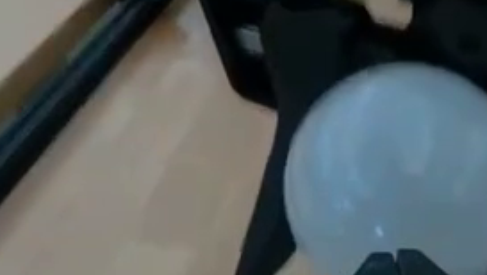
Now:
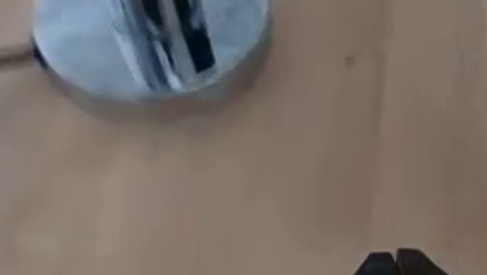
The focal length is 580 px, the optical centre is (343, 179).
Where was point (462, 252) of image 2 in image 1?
out of view
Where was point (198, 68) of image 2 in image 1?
out of view
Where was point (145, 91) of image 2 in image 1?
out of view
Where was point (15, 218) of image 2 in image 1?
out of view
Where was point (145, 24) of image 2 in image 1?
out of view
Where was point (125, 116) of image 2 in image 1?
out of view
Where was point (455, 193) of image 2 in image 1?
out of view
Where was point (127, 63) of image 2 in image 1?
out of view
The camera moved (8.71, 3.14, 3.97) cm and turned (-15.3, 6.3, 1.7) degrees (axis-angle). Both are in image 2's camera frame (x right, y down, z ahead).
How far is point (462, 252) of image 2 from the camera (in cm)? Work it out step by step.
Same point in image 1: out of view, so can't triangulate
Depth ≈ 20.9 cm
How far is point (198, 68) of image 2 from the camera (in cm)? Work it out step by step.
Same point in image 1: out of view, so can't triangulate
Depth ≈ 23.0 cm
